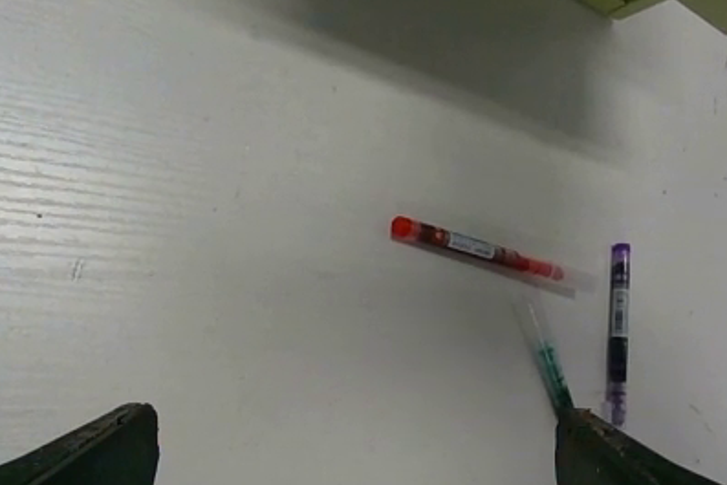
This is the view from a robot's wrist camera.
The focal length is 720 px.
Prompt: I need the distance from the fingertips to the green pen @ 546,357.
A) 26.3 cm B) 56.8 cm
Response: A

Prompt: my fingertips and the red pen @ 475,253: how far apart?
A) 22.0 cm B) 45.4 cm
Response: A

